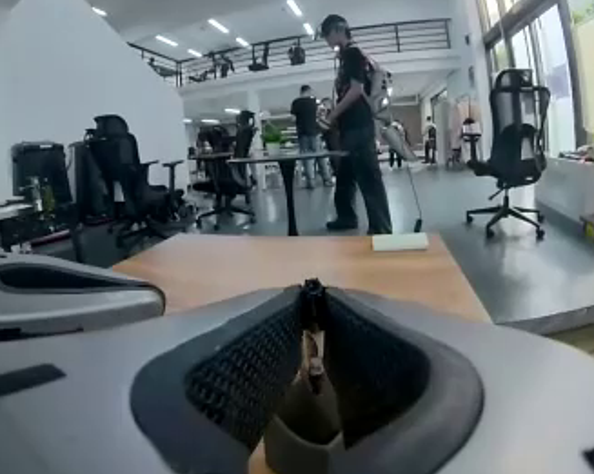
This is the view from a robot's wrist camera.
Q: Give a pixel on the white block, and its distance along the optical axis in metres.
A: x=398, y=240, 0.79 metres
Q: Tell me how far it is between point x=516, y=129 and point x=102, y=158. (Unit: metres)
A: about 2.99 metres
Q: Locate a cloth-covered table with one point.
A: This photo doesn't show any cloth-covered table.
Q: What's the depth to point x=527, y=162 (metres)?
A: about 1.47 metres
